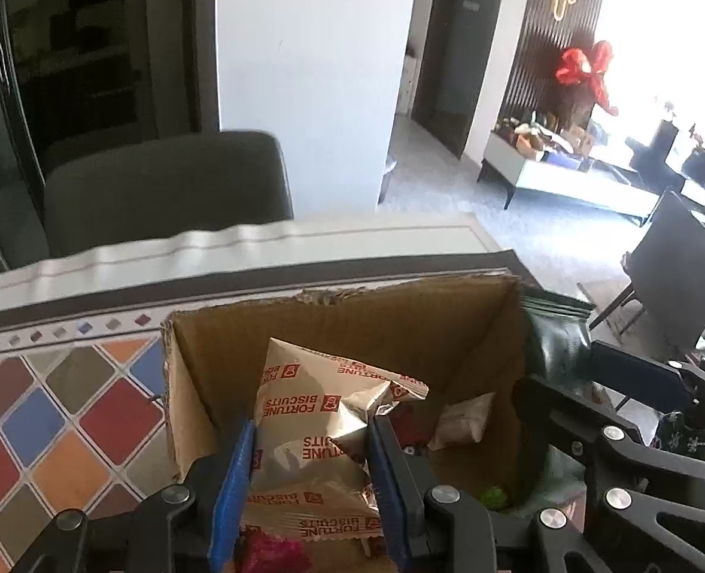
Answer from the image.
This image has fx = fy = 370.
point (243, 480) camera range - 88 mm
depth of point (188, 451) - 149 mm
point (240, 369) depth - 219 mm
